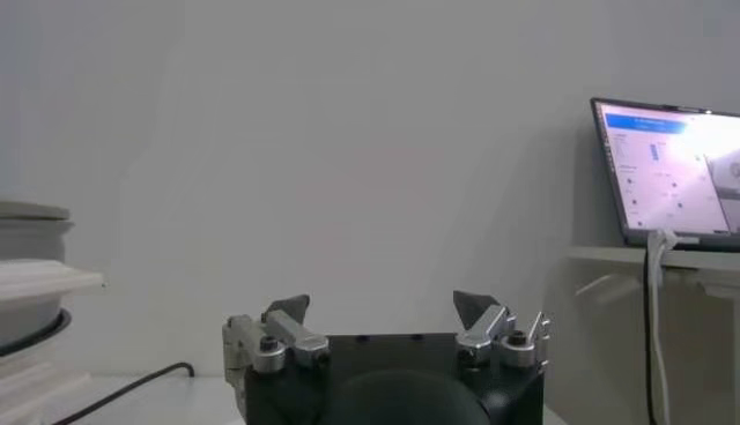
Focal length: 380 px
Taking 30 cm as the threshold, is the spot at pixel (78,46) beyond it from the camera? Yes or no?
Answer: Yes.
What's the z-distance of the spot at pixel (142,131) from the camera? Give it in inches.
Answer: Around 22.4 in.
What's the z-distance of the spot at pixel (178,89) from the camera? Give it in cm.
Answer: Around 57.6 cm.
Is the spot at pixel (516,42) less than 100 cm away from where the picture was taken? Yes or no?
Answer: Yes.
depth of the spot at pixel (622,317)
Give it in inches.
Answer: Around 25.7 in.
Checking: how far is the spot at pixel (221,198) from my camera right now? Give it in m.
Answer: Around 0.582 m.
